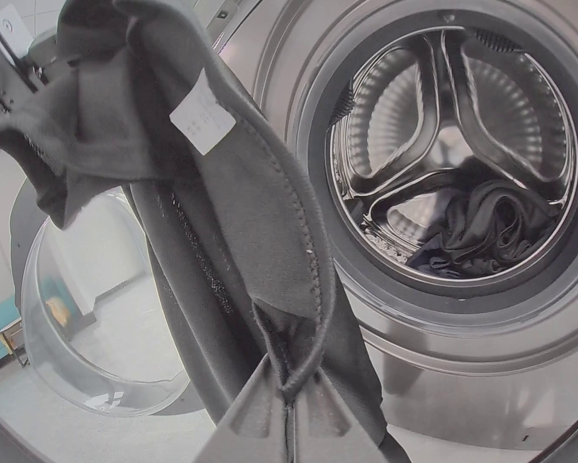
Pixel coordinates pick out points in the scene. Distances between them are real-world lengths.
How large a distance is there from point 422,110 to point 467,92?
9.1cm

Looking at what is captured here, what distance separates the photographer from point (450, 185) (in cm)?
37.6

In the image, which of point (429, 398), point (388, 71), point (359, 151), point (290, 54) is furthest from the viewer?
point (359, 151)

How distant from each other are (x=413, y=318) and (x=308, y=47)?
31.9 cm

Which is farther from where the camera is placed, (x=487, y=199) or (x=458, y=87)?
(x=458, y=87)

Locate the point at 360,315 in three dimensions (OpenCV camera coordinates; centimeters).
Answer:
(9.8, 11.6, 28.9)

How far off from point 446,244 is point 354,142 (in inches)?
12.86

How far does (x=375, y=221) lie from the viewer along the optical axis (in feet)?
1.759

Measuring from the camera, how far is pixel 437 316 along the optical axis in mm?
214

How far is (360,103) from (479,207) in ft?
1.167

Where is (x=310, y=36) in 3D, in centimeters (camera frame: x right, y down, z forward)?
(2.2, -19.5, 18.0)

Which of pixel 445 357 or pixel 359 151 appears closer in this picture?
pixel 445 357

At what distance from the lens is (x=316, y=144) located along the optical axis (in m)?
0.247

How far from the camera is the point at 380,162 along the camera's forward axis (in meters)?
0.474

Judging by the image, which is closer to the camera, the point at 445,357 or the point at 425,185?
the point at 445,357

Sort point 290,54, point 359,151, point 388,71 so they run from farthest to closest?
1. point 359,151
2. point 388,71
3. point 290,54

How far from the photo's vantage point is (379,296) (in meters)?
0.257

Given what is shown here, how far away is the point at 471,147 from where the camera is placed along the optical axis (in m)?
0.320

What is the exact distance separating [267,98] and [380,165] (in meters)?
0.330

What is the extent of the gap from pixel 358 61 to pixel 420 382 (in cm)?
40.8

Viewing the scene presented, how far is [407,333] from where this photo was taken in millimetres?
246

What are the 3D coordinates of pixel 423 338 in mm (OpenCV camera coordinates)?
(164, 130, 231)

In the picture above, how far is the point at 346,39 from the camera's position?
6.25 inches
